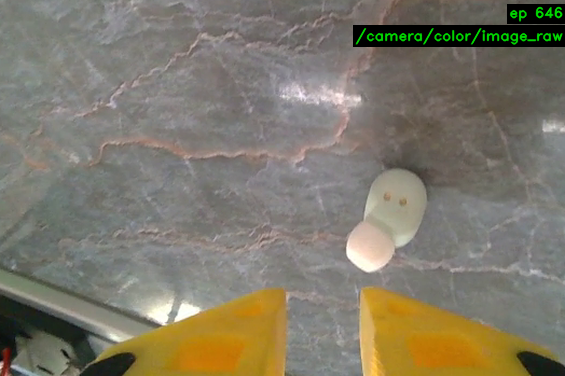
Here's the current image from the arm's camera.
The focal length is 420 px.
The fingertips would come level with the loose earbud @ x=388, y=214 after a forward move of 18 mm.
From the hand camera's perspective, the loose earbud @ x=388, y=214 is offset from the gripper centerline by 12 mm up.
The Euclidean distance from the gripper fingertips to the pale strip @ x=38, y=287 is 230 mm.
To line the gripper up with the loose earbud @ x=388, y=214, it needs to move 16 mm to the right.
